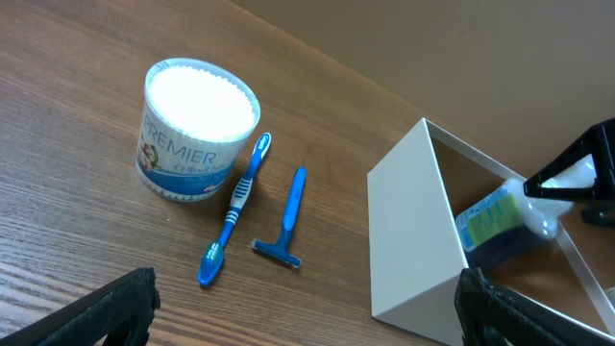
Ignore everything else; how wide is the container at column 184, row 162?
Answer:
approx. 2.8 inches
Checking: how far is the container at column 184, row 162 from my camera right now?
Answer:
approx. 8.5 inches
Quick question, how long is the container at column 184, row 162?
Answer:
approx. 4.3 inches
